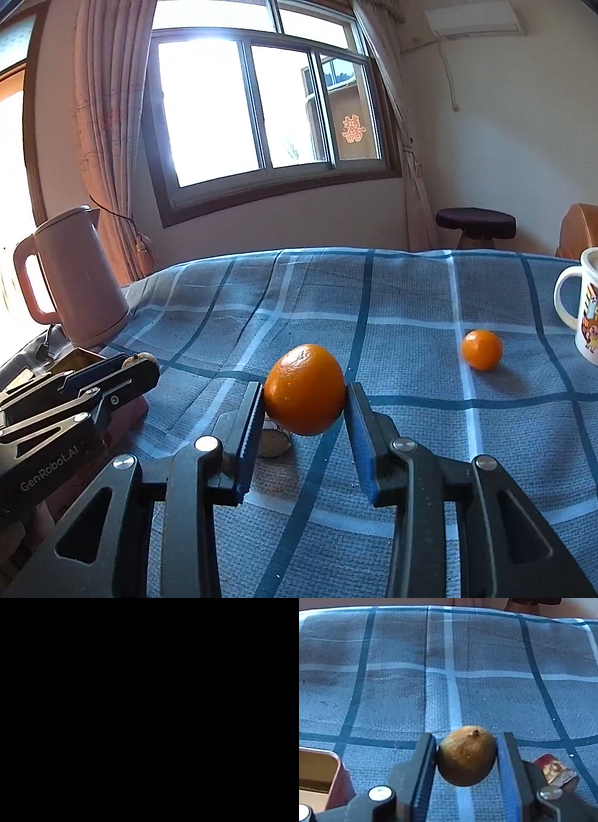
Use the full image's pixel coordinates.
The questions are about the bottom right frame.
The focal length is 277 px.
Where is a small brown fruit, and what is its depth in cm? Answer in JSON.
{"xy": [467, 755], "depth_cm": 11.1}
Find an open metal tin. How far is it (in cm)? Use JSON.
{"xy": [328, 769], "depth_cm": 15.4}
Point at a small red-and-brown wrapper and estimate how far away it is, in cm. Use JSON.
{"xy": [557, 771], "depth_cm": 16.8}
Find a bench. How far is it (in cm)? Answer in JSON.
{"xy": [384, 677], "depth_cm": 29.1}
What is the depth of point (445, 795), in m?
0.18
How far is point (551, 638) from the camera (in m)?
0.37
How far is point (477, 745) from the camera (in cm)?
11.3
